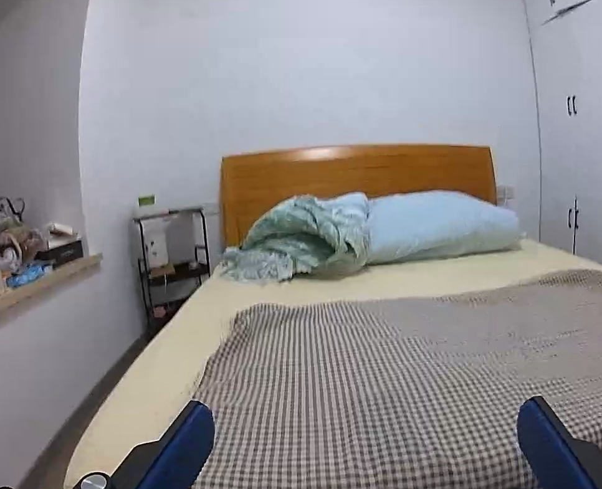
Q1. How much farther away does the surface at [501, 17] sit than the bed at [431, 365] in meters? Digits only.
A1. 1.55

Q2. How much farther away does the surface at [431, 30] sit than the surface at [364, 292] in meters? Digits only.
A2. 0.99

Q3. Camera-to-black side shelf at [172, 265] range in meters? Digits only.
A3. 2.25

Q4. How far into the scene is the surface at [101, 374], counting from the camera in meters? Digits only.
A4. 1.59

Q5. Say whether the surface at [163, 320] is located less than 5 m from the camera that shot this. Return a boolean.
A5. true

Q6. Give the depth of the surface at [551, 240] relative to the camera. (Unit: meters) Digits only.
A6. 2.32

